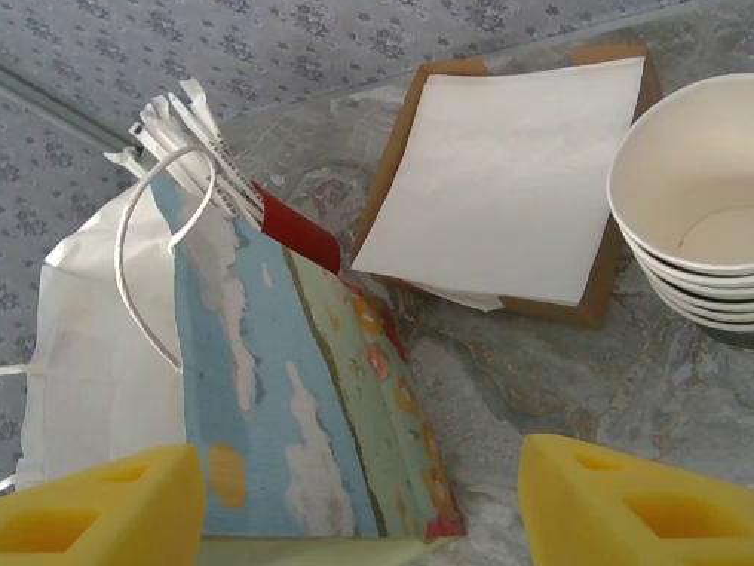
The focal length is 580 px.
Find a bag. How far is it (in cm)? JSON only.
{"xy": [294, 400], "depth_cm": 33.7}
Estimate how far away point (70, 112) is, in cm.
89.8
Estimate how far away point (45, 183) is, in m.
0.883
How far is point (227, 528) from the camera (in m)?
0.247
